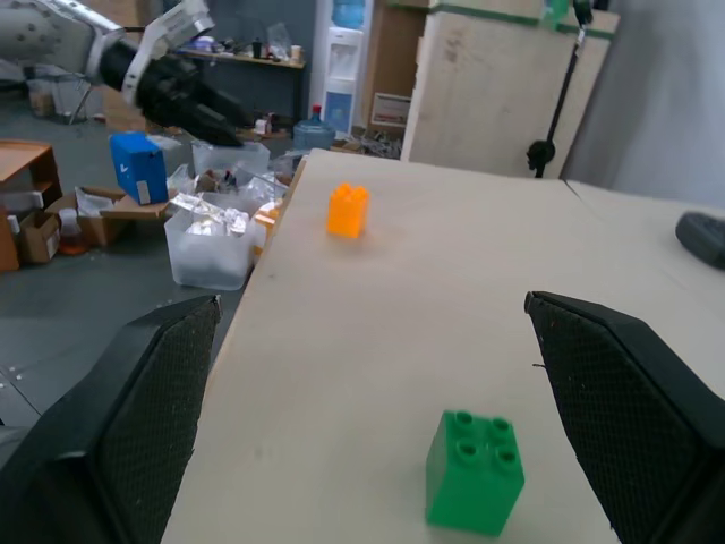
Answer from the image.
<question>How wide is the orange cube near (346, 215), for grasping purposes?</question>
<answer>1.4 in</answer>
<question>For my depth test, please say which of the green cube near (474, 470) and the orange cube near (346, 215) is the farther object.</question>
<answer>the orange cube</answer>
